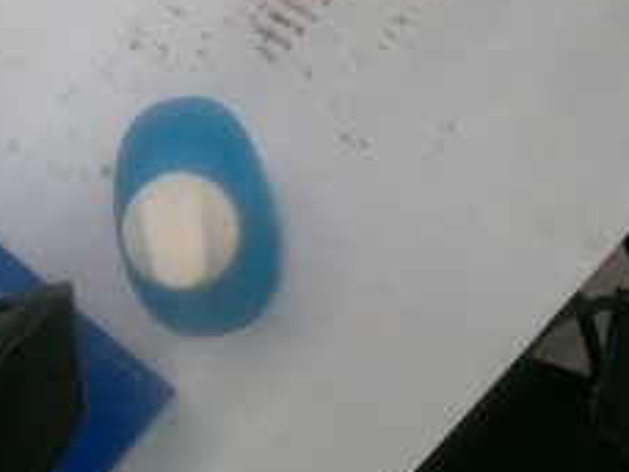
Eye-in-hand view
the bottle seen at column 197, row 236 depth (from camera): 16.0 cm.
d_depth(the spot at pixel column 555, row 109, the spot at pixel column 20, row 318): 28.4 cm.
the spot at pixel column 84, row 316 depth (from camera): 34.7 cm.
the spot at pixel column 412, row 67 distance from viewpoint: 36.1 cm.
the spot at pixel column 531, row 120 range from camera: 36.4 cm.
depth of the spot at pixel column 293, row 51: 35.8 cm.
